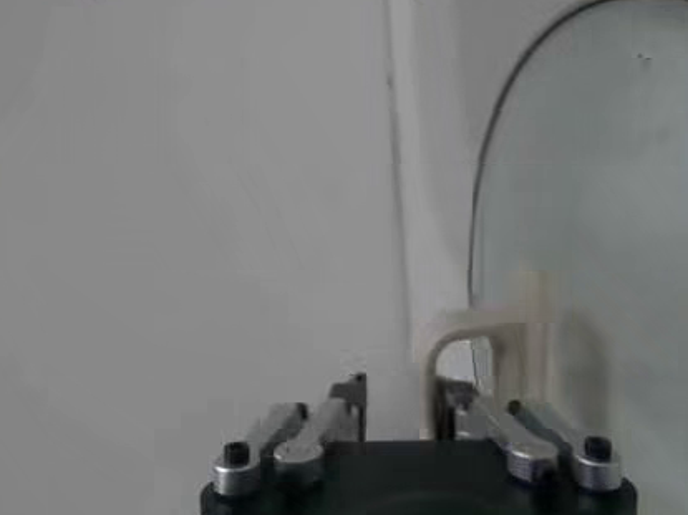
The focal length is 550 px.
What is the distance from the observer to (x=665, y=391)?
0.168 metres

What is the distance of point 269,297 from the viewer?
1.929 ft

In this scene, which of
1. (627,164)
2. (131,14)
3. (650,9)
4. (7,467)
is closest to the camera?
(650,9)

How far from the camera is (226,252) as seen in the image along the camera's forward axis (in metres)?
0.574

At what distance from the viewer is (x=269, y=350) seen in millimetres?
599

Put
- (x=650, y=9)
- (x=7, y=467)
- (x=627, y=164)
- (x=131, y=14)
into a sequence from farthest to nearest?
(x=7, y=467) → (x=131, y=14) → (x=627, y=164) → (x=650, y=9)

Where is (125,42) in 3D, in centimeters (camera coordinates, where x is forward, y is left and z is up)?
(52.5, 20.6, 20.3)

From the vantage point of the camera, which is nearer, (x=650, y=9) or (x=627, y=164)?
(x=650, y=9)

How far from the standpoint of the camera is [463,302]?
389 mm

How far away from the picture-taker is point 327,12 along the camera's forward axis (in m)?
0.536

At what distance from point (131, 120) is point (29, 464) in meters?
0.385

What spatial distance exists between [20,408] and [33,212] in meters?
0.209

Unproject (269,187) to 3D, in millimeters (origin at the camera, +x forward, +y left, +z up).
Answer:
(565, 76, 71)

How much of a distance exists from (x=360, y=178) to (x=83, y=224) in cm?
28.2

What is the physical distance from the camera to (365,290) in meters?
0.596

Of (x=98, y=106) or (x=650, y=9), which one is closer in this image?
(x=650, y=9)

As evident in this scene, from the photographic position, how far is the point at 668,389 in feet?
0.546

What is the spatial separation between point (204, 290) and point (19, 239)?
185 millimetres

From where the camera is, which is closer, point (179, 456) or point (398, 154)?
point (398, 154)

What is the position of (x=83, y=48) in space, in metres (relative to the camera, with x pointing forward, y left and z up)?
(0.522, 0.244, 0.196)

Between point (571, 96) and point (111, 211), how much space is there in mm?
472

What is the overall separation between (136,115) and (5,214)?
6.34 inches

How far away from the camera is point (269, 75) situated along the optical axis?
543 millimetres
